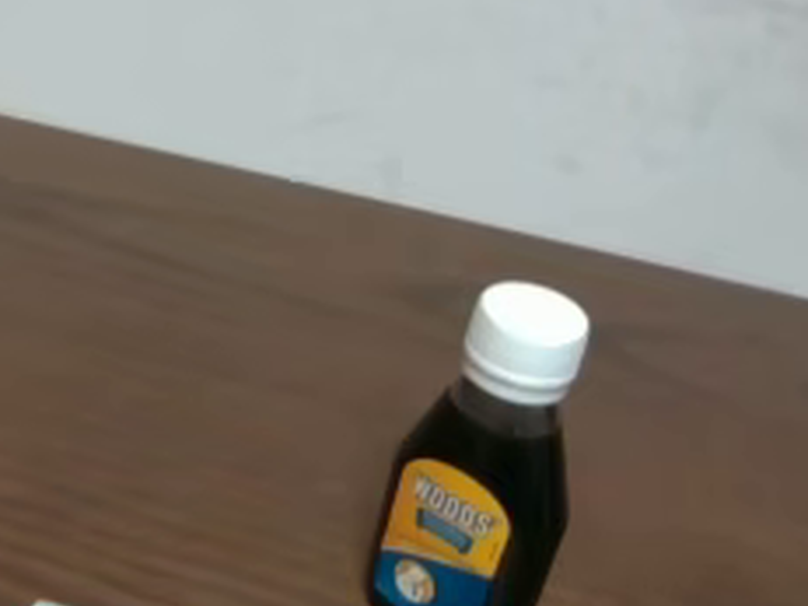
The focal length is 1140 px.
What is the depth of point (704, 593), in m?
0.388
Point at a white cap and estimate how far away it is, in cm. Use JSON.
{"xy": [519, 348], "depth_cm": 29.0}
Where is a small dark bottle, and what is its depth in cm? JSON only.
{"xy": [473, 523], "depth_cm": 31.5}
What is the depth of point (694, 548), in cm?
40.8
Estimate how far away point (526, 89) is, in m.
0.577
